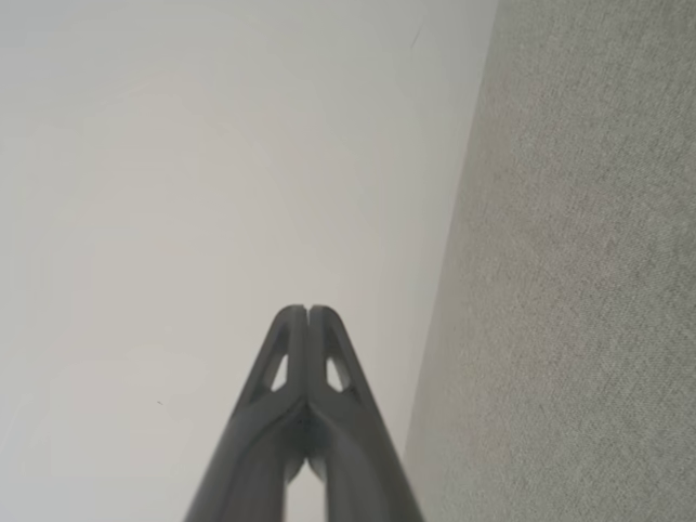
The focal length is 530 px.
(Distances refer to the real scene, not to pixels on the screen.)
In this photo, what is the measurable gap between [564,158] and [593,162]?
0.080 ft

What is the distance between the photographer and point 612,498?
0.223 m

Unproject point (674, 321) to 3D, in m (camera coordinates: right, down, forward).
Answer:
(0.108, 0.020, 0.187)

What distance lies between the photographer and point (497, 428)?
0.337 m

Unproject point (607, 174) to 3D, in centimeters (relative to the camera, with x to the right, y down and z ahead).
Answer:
(10.5, -3.5, 22.3)

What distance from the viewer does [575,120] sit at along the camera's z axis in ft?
0.808

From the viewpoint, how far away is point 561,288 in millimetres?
259

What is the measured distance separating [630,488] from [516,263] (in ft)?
0.424

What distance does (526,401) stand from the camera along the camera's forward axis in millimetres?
296

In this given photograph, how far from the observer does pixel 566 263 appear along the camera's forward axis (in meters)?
0.253

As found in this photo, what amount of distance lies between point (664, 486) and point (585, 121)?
14.5cm

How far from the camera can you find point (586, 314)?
0.781 feet

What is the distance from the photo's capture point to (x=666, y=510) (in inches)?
7.67

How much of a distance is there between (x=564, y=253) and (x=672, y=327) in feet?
0.237

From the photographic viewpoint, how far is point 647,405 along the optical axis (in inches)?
7.96

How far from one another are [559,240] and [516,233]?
0.050 meters

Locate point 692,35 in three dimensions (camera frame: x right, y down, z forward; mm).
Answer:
(111, -73, 175)
